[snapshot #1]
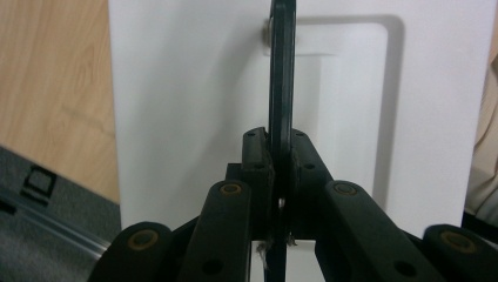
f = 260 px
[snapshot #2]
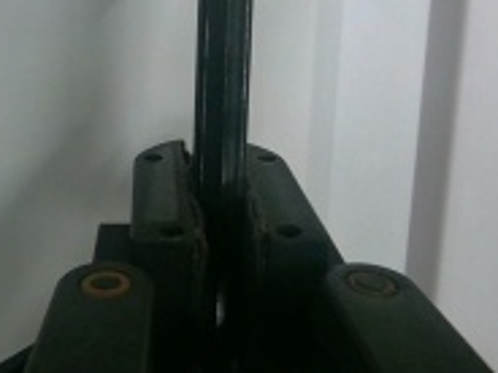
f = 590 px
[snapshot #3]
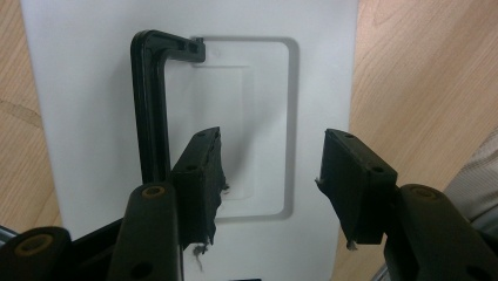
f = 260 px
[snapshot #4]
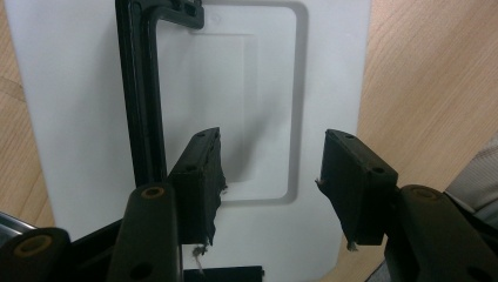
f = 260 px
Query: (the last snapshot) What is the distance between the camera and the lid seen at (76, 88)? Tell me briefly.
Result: I'd estimate 0.127 m.
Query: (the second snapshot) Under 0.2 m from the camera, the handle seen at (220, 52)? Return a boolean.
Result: true
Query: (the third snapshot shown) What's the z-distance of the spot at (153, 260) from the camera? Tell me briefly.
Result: The depth is 0.050 m.
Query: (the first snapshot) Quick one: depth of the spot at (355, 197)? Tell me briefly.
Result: Maybe 0.070 m.
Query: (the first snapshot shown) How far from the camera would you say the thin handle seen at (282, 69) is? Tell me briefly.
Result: 0.085 m.
